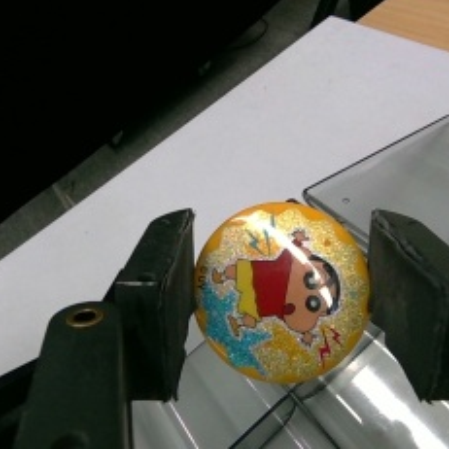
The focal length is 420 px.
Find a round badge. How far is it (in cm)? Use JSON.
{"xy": [282, 286], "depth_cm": 8.9}
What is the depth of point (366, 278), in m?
0.093
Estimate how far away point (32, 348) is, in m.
0.257
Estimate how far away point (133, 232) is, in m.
0.290
